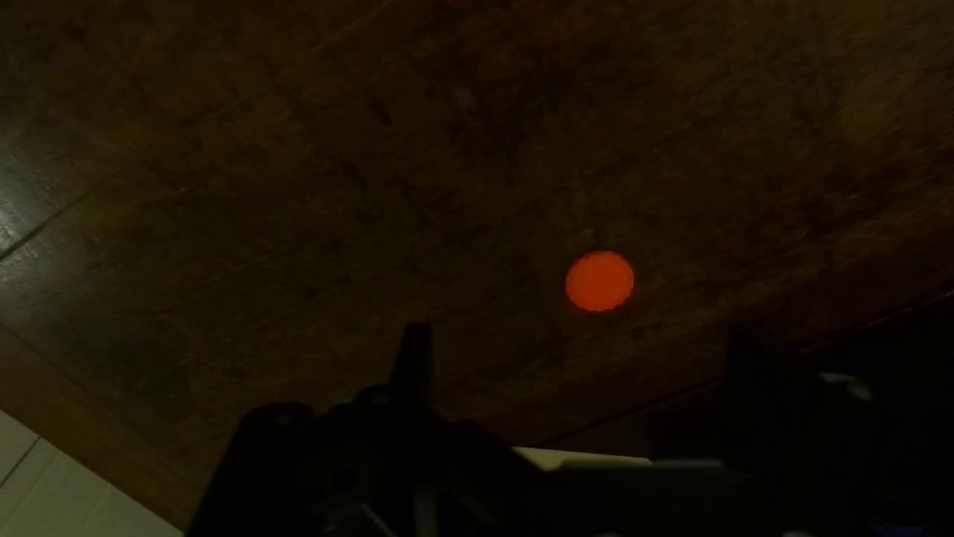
**Question:** Does the orange chip measure wider than 18 millimetres across?
A: Yes
B: No
**Answer:** A

**Question:** How far does the camera sit from the orange chip?
A: 149 millimetres
B: 257 millimetres
**Answer:** B

